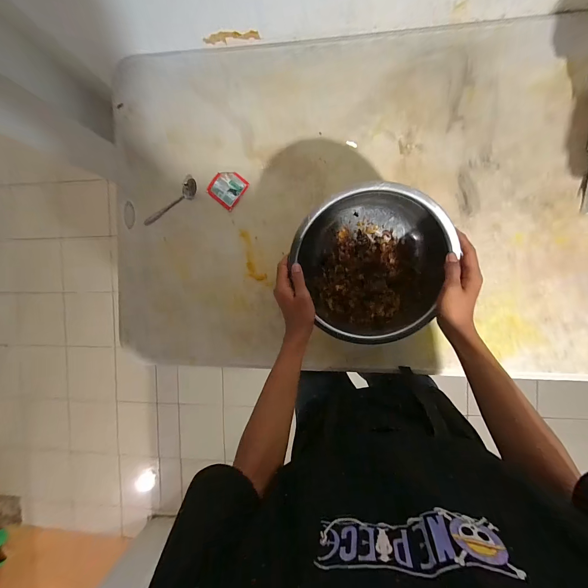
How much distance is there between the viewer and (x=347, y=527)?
0.827 ft

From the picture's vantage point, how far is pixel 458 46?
572 mm

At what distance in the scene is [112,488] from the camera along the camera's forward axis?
5.367 feet

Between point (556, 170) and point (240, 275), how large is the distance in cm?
71.8

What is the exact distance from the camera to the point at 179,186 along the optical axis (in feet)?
2.224

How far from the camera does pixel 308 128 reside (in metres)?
0.634

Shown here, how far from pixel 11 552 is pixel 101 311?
132.6 cm

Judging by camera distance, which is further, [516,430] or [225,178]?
[225,178]

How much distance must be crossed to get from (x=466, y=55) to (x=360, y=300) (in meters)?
0.566

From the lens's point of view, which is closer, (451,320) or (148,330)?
(451,320)

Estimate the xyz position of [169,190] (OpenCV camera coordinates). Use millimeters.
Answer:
(-302, -252, 683)

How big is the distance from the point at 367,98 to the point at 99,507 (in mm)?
2337

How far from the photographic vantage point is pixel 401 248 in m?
0.544

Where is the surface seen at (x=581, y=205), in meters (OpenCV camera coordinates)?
(0.594, -0.184, 0.554)

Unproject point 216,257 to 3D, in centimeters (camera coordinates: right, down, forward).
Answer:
(-18.5, -8.8, 67.4)

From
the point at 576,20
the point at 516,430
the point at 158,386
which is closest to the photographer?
the point at 516,430

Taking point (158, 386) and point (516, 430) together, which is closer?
point (516, 430)

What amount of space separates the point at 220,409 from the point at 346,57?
1.518 metres

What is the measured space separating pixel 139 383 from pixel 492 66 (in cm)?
179.9

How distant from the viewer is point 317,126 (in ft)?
2.069

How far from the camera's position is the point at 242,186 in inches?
25.91

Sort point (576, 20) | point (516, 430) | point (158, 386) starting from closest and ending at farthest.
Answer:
point (516, 430) < point (576, 20) < point (158, 386)
